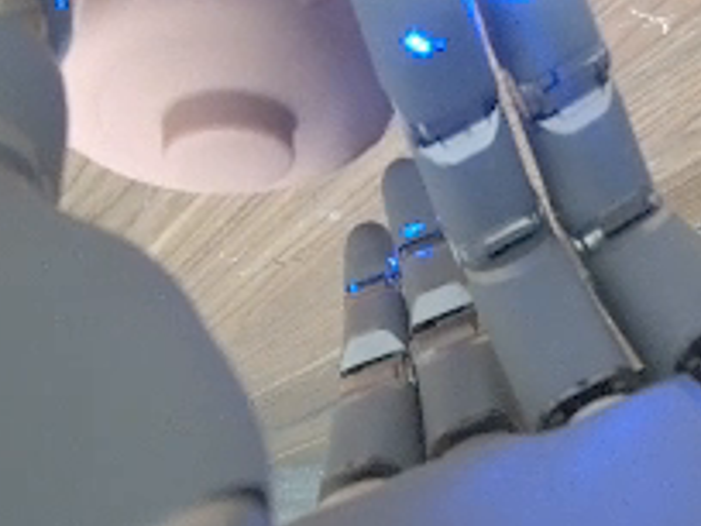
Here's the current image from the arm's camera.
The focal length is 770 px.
Say the depth of point (256, 39). [centimeters] Use a full sentence. The photo places point (256, 39) at a depth of 13.6 centimetres.
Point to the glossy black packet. I can't see the glossy black packet here.
Could you tell me how far apart the pink disk near (197, 39) and point (290, 15) really are? [centimeters] Use a full sentence. The pink disk near (197, 39) and point (290, 15) are 1.6 centimetres apart.
